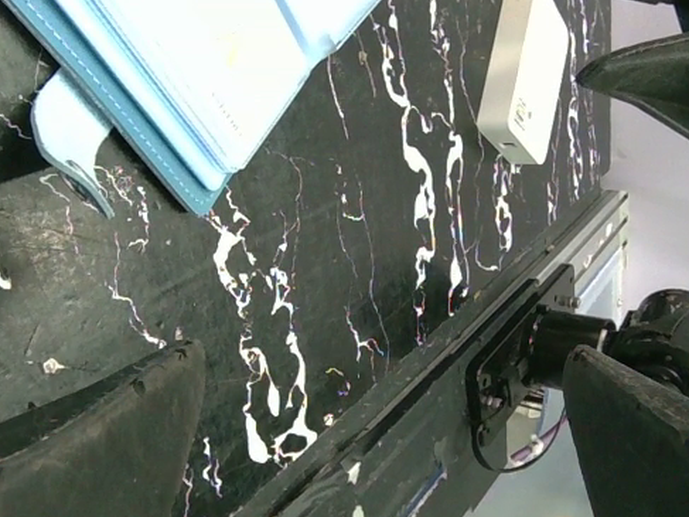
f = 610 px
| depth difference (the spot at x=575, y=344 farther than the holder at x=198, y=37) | 24.4 cm |
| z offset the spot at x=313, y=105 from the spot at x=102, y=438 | 16.8 cm |
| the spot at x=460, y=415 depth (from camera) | 41.4 cm |
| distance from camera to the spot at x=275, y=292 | 25.9 cm |
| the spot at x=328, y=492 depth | 30.9 cm |
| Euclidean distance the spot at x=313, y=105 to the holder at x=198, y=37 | 7.4 cm |
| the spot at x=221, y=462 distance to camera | 24.4 cm |
